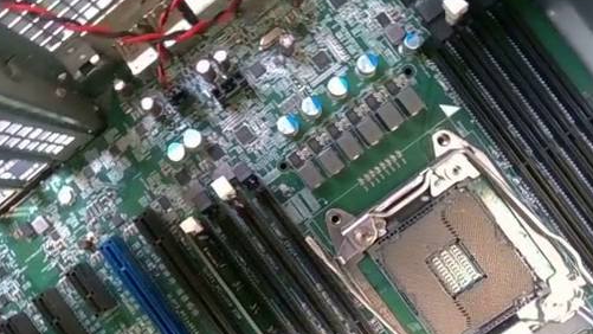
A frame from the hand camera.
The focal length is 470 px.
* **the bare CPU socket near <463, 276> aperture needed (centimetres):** 4.8
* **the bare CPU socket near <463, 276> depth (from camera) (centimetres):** 19.7
